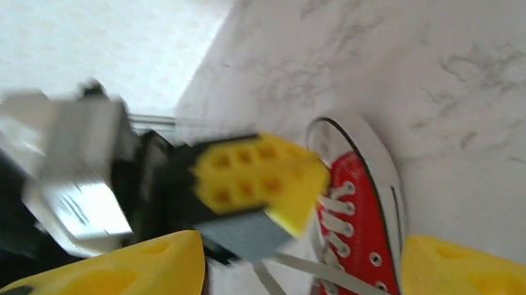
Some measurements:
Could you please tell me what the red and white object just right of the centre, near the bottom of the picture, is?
It is a sneaker with white laces.
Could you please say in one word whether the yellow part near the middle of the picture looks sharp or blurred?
Blurred
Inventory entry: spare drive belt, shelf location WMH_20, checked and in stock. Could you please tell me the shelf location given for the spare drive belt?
The shelf location is WMH_20.
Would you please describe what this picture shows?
A red and white sneaker is on a pale, marble-patterned surface, with a blurry black, silver and yellow mechanical part to its left and yellow gripper fingers at the bottom edge.
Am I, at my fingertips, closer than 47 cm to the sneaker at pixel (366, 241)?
Yes.
